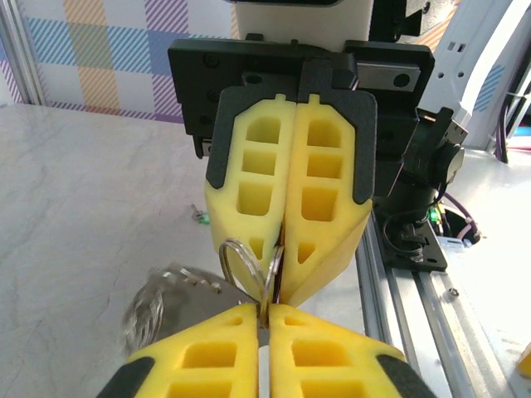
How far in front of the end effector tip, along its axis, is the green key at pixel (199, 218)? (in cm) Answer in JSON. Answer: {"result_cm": 29.1}
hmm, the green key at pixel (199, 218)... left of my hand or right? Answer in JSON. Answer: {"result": "left"}
